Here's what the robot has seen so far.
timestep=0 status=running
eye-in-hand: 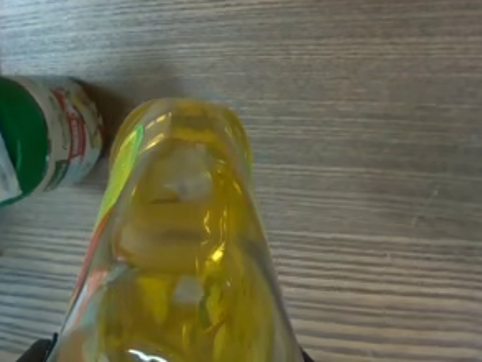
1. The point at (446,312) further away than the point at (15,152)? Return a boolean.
True
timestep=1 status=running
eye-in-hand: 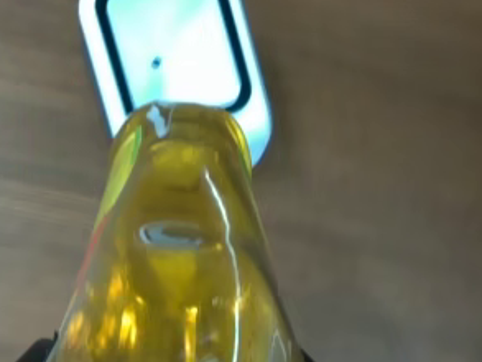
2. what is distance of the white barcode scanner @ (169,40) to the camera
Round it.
It's about 29 centimetres away.
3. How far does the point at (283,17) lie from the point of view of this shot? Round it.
Somewhere near 40 centimetres.
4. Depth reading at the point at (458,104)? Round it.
About 42 centimetres.
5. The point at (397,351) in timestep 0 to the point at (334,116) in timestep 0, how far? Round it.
Approximately 13 centimetres.
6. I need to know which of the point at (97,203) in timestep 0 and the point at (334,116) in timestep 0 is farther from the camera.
The farther one is the point at (97,203) in timestep 0.
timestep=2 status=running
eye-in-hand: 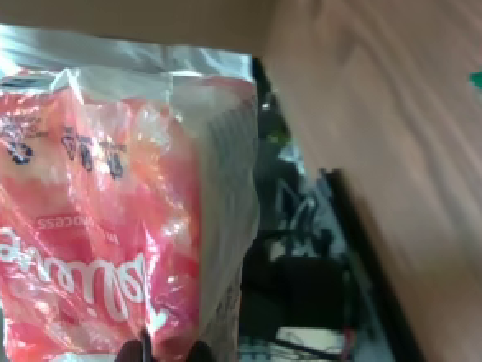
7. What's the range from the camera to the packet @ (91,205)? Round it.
9 centimetres, roughly.
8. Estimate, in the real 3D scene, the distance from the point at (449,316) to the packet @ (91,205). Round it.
The distance is about 35 centimetres.
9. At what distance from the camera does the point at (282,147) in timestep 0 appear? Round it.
Roughly 29 centimetres.
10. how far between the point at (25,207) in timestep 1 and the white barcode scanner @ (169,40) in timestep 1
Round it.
~13 centimetres
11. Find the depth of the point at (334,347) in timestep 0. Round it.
It's roughly 30 centimetres from the lens.
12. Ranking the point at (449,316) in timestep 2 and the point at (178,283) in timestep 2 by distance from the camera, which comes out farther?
The more distant is the point at (449,316) in timestep 2.
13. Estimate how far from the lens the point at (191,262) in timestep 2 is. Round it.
It's 8 centimetres away.
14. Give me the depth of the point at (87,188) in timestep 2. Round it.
It's 9 centimetres away.
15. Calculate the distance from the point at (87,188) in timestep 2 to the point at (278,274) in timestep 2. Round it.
Around 37 centimetres, point to point.
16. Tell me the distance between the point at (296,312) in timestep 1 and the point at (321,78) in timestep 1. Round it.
roughly 17 centimetres
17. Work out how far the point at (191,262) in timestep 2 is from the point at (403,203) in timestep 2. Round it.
My estimate is 39 centimetres.
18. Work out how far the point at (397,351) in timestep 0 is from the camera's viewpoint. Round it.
It's 29 centimetres away.
